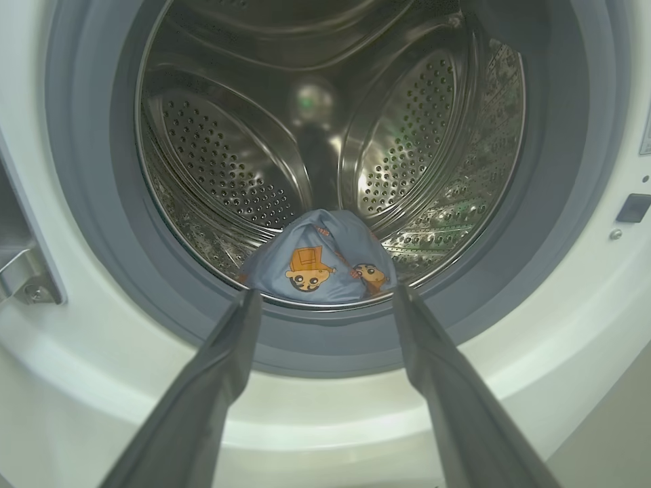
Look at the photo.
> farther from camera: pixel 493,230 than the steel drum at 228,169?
No.
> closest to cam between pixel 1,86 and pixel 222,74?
Pixel 1,86.
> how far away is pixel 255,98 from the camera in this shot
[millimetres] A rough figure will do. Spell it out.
Four hundred thirty-two millimetres.
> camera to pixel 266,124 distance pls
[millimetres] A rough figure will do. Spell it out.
Four hundred fifty-five millimetres.
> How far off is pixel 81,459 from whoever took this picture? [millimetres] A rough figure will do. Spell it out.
Two hundred seventy-four millimetres.
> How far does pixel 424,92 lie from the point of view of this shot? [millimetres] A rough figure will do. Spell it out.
Four hundred fifty-seven millimetres.
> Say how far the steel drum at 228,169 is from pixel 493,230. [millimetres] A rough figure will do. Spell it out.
Three hundred sixty-one millimetres.
